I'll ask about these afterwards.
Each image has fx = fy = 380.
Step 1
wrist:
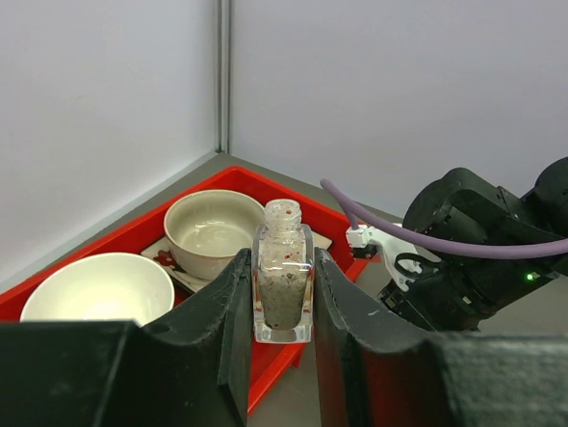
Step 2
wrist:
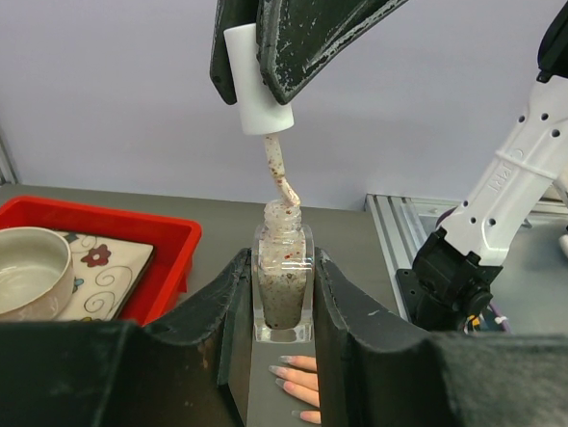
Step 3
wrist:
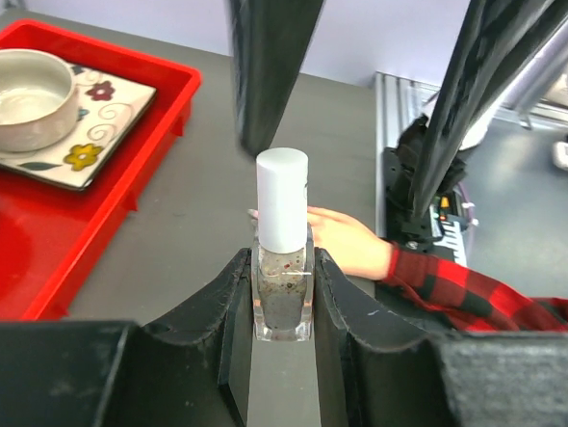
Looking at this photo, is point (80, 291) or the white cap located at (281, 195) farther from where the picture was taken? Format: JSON {"result": "point (80, 291)"}
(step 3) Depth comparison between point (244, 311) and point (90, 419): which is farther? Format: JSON {"result": "point (244, 311)"}
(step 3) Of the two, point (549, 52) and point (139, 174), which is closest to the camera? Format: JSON {"result": "point (139, 174)"}
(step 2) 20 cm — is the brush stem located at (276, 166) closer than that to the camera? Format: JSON {"result": true}
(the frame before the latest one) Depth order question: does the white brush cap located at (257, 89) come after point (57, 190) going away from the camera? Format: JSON {"result": false}
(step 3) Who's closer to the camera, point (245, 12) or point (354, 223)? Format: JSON {"result": "point (245, 12)"}
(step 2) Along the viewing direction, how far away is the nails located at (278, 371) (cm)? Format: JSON {"result_cm": 44.5}
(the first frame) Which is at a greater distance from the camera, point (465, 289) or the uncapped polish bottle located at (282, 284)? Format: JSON {"result": "point (465, 289)"}
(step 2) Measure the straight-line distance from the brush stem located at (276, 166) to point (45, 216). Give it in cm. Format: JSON {"result_cm": 56.0}
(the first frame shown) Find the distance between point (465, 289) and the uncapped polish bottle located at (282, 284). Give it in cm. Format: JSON {"result_cm": 26.7}
